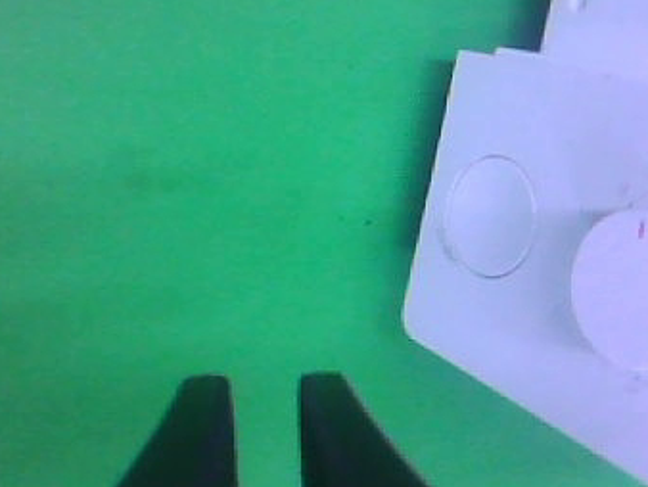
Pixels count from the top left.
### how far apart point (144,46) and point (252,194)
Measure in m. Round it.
0.06 meters

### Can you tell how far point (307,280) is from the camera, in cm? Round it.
31 centimeters

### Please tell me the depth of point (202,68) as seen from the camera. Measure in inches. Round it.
10 inches

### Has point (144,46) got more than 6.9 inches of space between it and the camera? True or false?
true

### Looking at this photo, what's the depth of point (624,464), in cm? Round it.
24 centimeters

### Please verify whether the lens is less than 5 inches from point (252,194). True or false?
false

